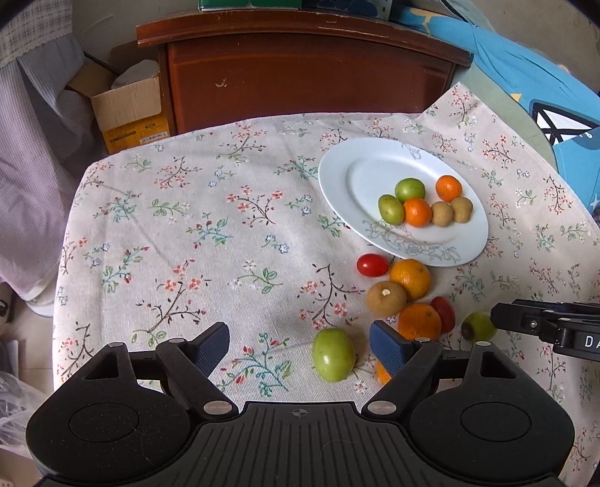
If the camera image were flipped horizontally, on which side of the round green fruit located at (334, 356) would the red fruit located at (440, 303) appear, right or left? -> Left
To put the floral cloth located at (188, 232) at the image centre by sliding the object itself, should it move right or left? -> Right
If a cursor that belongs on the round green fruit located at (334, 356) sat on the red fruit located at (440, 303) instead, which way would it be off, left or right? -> Right
